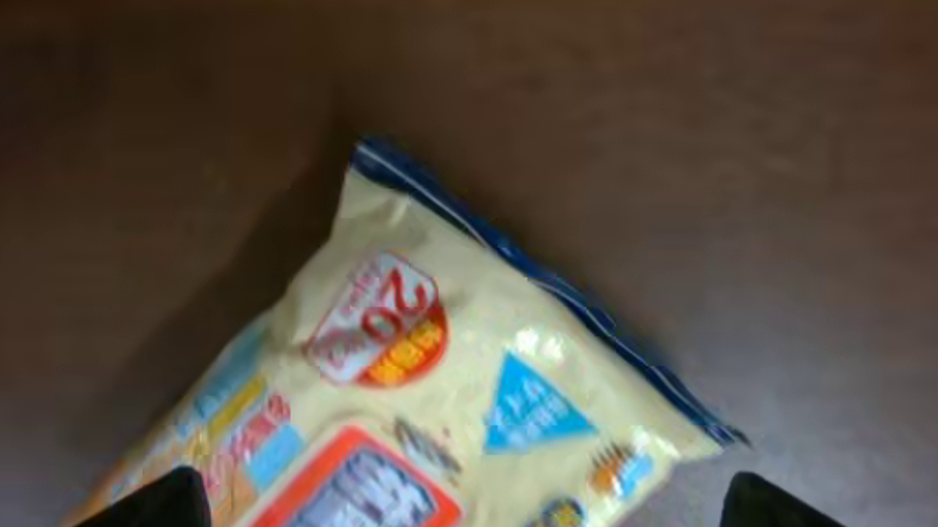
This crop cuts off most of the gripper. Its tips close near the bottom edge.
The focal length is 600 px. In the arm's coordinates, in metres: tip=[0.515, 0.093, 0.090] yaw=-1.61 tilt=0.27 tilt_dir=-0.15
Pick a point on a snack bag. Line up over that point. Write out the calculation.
Snack bag: at (430, 435)
Where the gripper would land: (456, 387)
Offset right in the image ~ -0.007 m
Offset up in the image ~ -0.012 m
Image right, in the arm's axes = (cos(yaw), sin(yaw)) = (cos(-1.61), sin(-1.61)) = (-0.039, -0.999)
Image up, in the arm's axes = (-sin(yaw), cos(yaw)) = (0.999, -0.039)
Move = offset right * image right + offset up * image up = -0.007 * (-0.039, -0.999) + (-0.012) * (0.999, -0.039) = (-0.012, 0.007) m
Goal = tip + move = (0.515, 0.093) + (-0.012, 0.007) = (0.503, 0.100) m
Length of the move = sqrt((-0.012)**2 + 0.007**2) = 0.014 m
Lined up before the move (within 0.02 m)? 0.014 < 0.02, so yes
